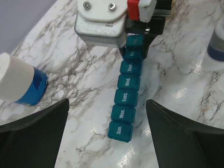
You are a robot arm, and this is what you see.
required lateral move for the strip @ (128,80)	right
TCP to the strip @ (128,80) along tool axis	8 centimetres
